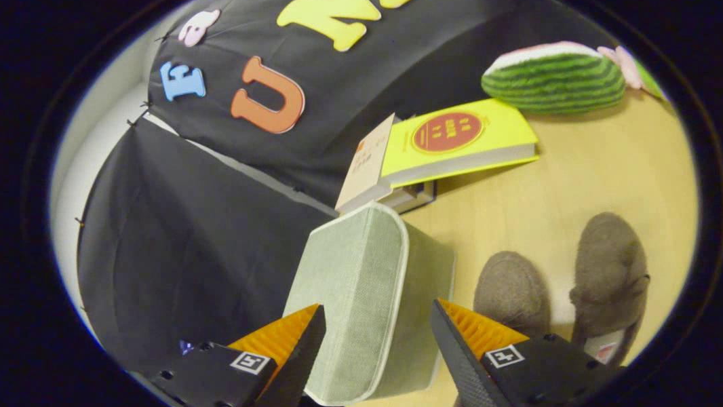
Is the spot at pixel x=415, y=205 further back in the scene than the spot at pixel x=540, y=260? Yes
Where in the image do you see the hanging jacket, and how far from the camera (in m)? I don't see a hanging jacket.
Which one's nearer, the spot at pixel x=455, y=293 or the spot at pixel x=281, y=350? Going with the spot at pixel x=281, y=350.
